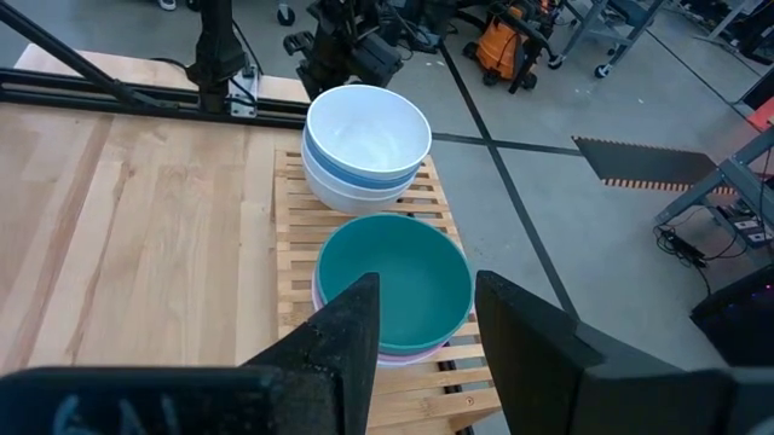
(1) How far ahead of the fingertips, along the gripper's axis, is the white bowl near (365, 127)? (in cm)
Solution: Still 44.1 centimetres.
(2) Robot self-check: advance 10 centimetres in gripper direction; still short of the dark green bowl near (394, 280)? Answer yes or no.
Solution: Yes.
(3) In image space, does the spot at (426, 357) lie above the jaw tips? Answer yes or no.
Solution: No.
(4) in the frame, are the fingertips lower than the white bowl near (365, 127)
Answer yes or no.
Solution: Yes.
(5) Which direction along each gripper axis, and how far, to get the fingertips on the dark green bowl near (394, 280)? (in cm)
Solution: The gripper should go 0.4 centimetres to the left, 14.6 centimetres down and 26.7 centimetres forward.
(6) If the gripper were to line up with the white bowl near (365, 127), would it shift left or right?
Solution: My answer: left.
